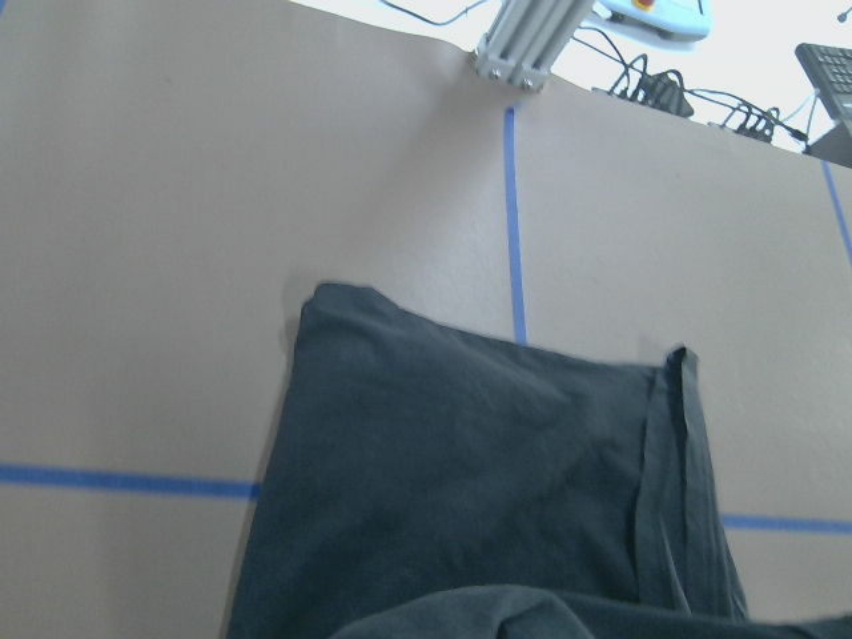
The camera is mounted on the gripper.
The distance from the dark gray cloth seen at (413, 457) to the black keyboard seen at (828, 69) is 97 cm.
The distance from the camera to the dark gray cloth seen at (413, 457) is 39 cm.
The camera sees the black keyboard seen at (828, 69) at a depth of 95 cm.
